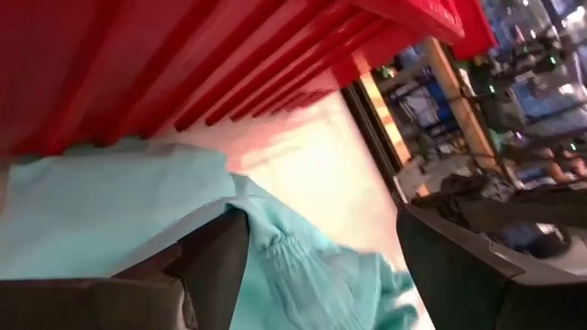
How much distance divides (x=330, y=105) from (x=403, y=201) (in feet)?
0.723

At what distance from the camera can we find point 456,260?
7.3 cm

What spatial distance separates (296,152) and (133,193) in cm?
21.4

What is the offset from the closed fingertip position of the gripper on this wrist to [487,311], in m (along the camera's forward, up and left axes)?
(-0.046, -0.012, -0.031)

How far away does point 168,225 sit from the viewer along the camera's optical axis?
222 millimetres

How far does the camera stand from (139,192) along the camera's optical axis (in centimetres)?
22.2

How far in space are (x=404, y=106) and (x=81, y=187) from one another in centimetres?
270.7

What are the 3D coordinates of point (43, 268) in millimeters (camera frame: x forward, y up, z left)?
(165, -56, 142)

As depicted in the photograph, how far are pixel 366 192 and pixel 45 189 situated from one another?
0.413m

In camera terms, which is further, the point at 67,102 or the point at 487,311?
the point at 67,102

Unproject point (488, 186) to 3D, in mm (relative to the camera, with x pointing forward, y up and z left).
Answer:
(461, -28, -301)

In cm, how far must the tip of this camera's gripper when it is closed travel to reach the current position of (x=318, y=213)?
27.1

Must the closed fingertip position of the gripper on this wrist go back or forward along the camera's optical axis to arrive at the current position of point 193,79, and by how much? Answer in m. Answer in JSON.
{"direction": "forward", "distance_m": 0.064}

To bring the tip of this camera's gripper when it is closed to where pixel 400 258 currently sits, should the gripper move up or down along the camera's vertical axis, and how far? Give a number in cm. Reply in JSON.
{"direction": "down", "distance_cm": 13.1}

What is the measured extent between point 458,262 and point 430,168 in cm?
60.3

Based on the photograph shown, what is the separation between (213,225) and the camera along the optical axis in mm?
87

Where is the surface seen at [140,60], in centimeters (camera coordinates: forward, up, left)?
(13.4, 5.0, 7.1)

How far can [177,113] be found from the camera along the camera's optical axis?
0.204 m

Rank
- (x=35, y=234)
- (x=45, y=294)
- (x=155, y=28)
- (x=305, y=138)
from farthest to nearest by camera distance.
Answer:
1. (x=305, y=138)
2. (x=35, y=234)
3. (x=155, y=28)
4. (x=45, y=294)

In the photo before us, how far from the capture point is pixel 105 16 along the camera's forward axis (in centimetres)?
10.2

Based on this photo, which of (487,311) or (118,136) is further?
(118,136)

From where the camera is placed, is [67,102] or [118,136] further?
[118,136]

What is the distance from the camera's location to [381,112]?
0.631 m

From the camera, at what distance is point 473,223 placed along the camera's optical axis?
1.509 ft

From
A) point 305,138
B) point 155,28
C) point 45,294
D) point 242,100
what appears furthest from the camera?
point 305,138

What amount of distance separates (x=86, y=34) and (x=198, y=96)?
9.0 centimetres

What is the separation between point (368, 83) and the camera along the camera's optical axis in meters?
0.630
